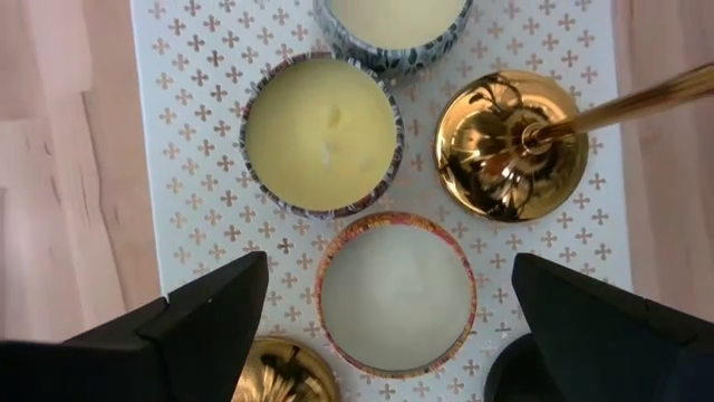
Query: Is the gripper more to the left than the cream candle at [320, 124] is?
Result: No.
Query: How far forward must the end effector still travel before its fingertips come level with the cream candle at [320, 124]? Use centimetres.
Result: Approx. 4.0 cm.
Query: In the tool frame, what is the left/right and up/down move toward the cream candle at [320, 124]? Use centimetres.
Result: Left: 2.5 cm, up: 3.8 cm.
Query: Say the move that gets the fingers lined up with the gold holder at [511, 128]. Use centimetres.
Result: Right: 5.1 cm, up: 3.4 cm.
